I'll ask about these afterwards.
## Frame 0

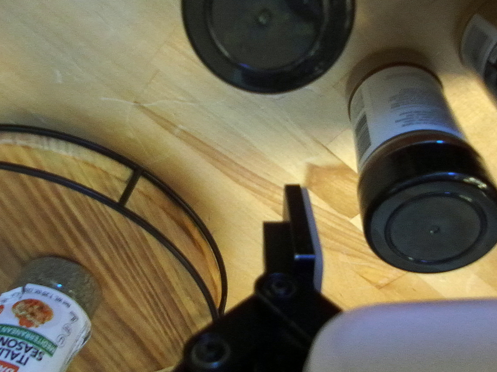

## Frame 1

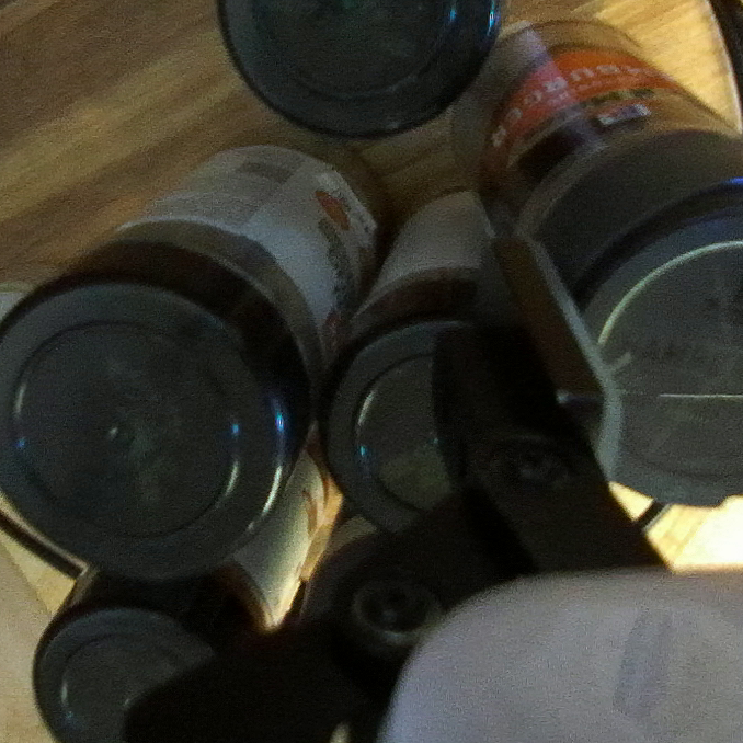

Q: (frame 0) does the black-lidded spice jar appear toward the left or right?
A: right
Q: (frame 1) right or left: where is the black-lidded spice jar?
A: left
